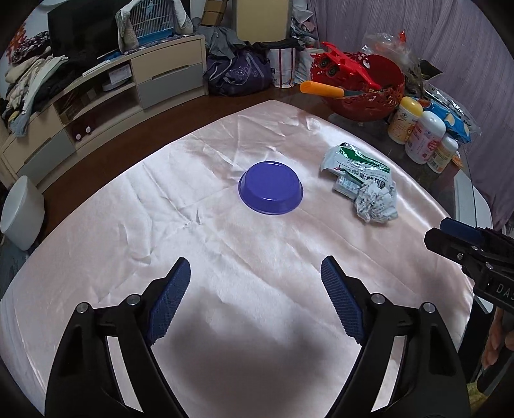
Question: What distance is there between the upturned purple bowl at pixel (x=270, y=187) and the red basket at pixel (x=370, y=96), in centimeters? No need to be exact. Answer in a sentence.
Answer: A string stretched from the upturned purple bowl at pixel (x=270, y=187) to the red basket at pixel (x=370, y=96) would measure 25 cm.

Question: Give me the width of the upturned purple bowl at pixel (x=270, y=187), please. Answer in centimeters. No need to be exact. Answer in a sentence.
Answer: The span of the upturned purple bowl at pixel (x=270, y=187) from edge to edge is 8 cm.

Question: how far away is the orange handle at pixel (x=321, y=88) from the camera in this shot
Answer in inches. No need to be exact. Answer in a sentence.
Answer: In this image, the depth of the orange handle at pixel (x=321, y=88) is roughly 10 in.

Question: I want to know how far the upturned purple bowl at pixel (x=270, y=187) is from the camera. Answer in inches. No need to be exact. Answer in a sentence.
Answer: The camera sees the upturned purple bowl at pixel (x=270, y=187) at a depth of 9 in.

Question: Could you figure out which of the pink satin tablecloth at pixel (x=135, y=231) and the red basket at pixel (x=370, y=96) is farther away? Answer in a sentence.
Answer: As for the pink satin tablecloth at pixel (x=135, y=231) and the red basket at pixel (x=370, y=96), the farther away is the red basket.

